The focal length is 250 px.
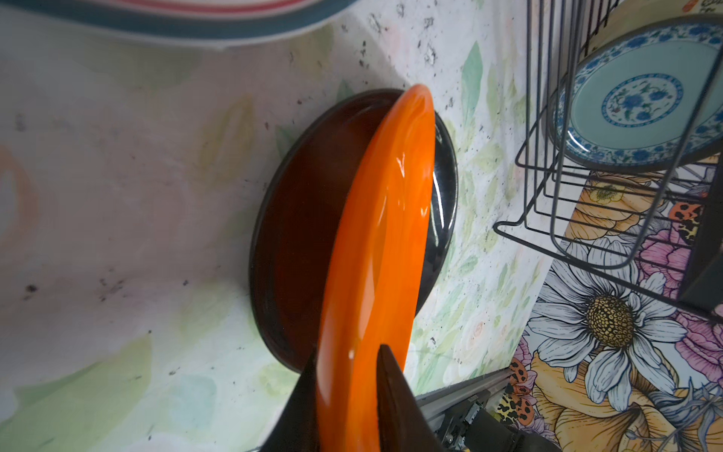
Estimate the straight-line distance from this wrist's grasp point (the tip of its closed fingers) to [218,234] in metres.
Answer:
0.070

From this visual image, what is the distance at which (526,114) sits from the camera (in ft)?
0.885

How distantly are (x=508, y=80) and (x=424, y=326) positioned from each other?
8.93 inches

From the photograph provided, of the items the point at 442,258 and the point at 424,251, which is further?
the point at 442,258

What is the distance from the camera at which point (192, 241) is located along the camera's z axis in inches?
3.83

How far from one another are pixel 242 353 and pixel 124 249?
0.070 meters

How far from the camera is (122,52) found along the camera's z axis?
0.238 ft

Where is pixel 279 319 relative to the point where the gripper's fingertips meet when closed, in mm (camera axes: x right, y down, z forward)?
(-30, -10, 14)

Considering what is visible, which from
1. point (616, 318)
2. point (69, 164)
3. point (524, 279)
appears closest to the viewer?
point (69, 164)

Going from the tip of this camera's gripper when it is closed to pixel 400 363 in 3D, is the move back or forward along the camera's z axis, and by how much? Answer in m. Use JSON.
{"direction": "forward", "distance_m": 0.074}

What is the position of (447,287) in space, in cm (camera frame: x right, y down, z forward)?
(9.8, 6.7, 26.1)

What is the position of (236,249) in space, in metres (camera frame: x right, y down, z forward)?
(-0.050, 0.013, 0.109)

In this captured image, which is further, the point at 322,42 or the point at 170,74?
the point at 322,42

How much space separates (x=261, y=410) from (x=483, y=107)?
0.255 metres

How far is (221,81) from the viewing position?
90 mm

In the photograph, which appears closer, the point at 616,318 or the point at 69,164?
the point at 69,164

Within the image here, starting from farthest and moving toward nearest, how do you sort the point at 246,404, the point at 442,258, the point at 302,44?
1. the point at 442,258
2. the point at 246,404
3. the point at 302,44

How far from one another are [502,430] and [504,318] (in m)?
0.158

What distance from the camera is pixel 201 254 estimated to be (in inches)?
3.95

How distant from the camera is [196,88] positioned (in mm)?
86

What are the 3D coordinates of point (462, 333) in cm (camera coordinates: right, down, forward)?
(14.1, 13.9, 32.6)

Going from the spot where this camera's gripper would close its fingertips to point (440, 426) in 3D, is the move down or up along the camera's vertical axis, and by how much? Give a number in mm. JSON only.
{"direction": "down", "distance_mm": 239}

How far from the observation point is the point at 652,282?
1.812 ft

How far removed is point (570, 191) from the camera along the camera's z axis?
0.535m

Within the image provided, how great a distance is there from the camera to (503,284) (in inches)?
15.28

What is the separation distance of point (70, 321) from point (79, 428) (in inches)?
1.59

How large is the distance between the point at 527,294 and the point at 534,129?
0.371 m
